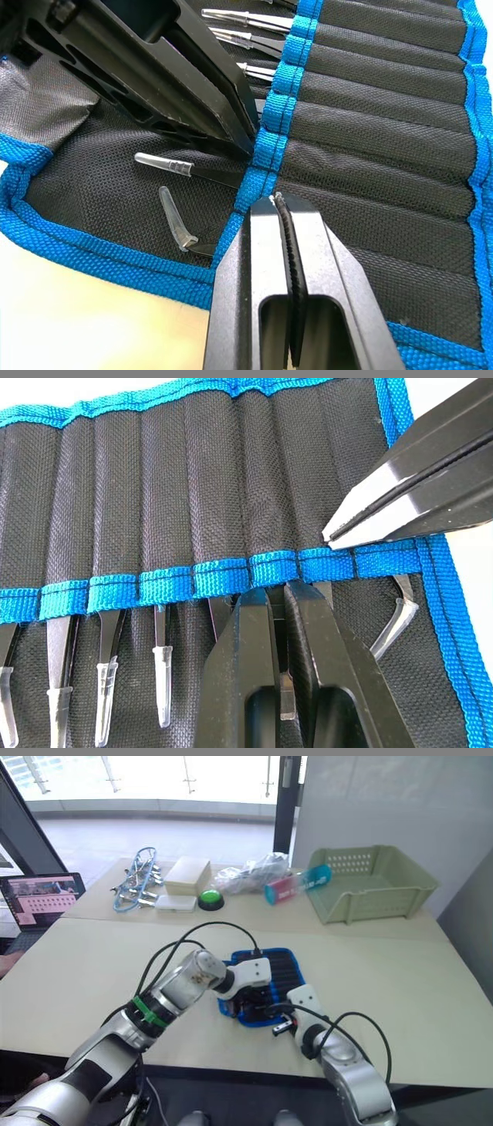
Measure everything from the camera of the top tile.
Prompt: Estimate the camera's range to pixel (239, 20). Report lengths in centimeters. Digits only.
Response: 15.6

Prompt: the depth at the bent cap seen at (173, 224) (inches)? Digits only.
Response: 4.1

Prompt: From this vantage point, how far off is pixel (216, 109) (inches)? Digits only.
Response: 3.6

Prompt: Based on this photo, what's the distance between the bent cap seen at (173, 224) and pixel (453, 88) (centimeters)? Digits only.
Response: 14.3

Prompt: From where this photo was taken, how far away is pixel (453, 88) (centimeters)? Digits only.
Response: 14.4

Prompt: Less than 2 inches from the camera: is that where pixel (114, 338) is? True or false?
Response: false

